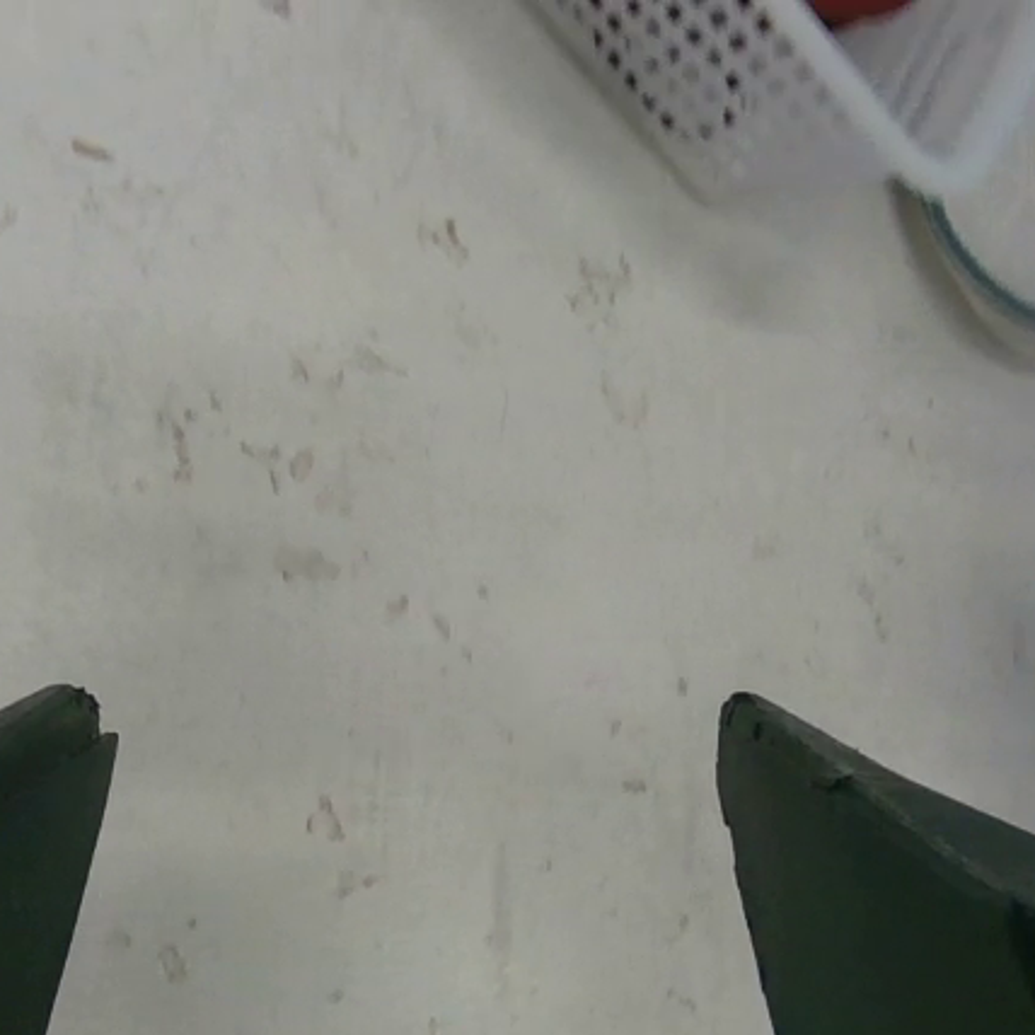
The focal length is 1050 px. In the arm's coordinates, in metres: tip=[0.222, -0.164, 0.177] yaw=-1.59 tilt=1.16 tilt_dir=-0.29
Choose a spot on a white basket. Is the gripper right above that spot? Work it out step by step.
White basket: at (770, 102)
Going straight down, the gripper lands at: (112, 755)
Gap right in the image ~ 0.190 m
Gap up in the image ~ 0.228 m
Image right, in the arm's axes = (cos(yaw), sin(yaw)) = (cos(-1.59), sin(-1.59)) = (-0.019, -1.000)
Image up, in the arm's axes = (-sin(yaw), cos(yaw)) = (1.000, -0.019)
Move = gap right * image right + gap up * image up = 0.190 * (-0.019, -1.000) + 0.228 * (1.000, -0.019) = (0.224, -0.194) m
Target = tip + move = (0.222, -0.164) + (0.224, -0.194) = (0.446, -0.358) m
Distance to move = sqrt(0.224**2 + (-0.194)**2) = 0.296 m
Lined up (within 0.02 m)? 0.296 >= 0.02, so no
